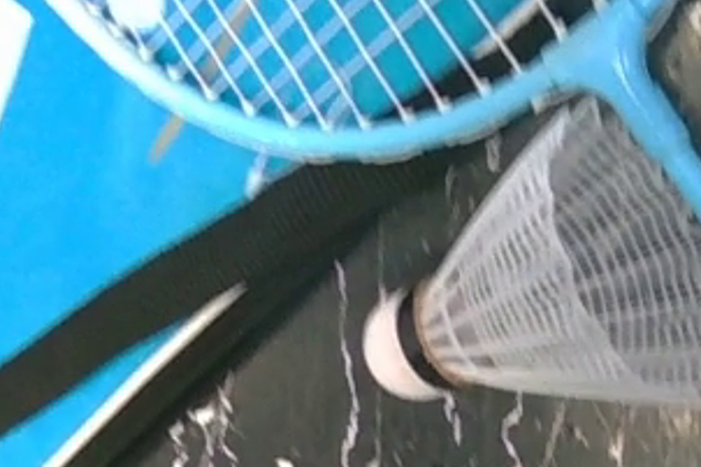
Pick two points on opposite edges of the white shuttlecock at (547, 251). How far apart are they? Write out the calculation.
Physical size ≈ 5.3 cm
Endpoints: (545, 394), (550, 122)
Size in pixels = √((550 - 545)² + (394 - 122)²) = 272 px
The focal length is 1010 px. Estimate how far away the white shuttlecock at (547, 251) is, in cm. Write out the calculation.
Depth = focal length × physical size / size in pixels = 1010 × 5.3 / 272 = 19.7 cm
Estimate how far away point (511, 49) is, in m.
0.21
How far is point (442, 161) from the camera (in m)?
0.23
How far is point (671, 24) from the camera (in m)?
0.21
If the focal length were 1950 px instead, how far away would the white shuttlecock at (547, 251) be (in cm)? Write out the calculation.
Depth = focal length × physical size / size in pixels = 1950 × 5.3 / 272 = 38.0 cm
